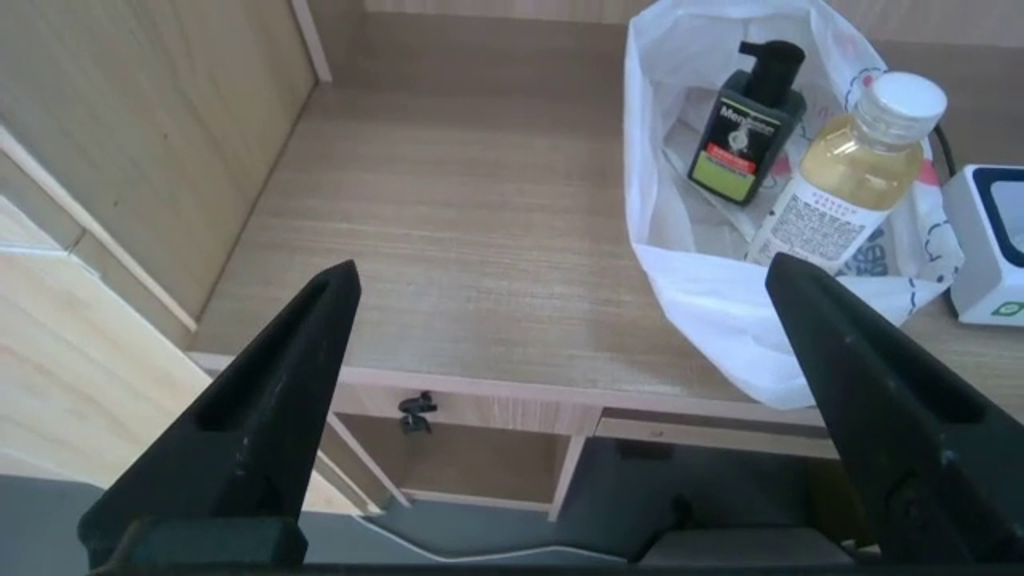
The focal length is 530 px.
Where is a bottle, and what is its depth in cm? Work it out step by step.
Position in the image: (858, 170)
Edge pixels: (808, 151), (894, 205)
Span in the image = sqrt((894 - 808)^2 + (205 - 151)^2) = 102 px
Real span ≈ 5.7 cm
Depth = focal length * real span / span in the image = 530 * 5.7 / 102 = 29.6 cm
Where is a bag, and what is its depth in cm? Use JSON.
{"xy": [688, 32], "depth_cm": 46.0}
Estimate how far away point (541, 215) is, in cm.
46.9
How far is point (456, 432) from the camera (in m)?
0.963
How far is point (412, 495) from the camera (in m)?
0.956
